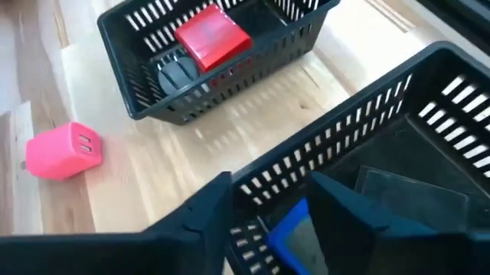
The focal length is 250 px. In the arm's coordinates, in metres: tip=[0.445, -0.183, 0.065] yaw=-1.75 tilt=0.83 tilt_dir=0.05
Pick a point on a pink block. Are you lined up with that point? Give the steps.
Pink block: pixel (63, 151)
Where the gripper would land if lowered vertically: (289, 206)
Offset right in the picture ≈ -0.163 m
Offset up in the picture ≈ 0.040 m
Picture right, in the arm's axes = (cos(yaw), sin(yaw)) = (cos(-1.75), sin(-1.75)) = (-0.178, -0.984)
Picture up, in the arm's axes = (-sin(yaw), cos(yaw)) = (0.984, -0.178)
Move = offset right * picture right + offset up * picture up = -0.163 * (-0.178, -0.984) + 0.040 * (0.984, -0.178) = (0.068, 0.153) m
New position = tip + move = (0.445, -0.183) + (0.068, 0.153) = (0.513, -0.030) m
Distance to move = sqrt(0.068^2 + 0.153^2) = 0.167 m
Lined up (within 0.02 m)? 0.167 >= 0.02, so no
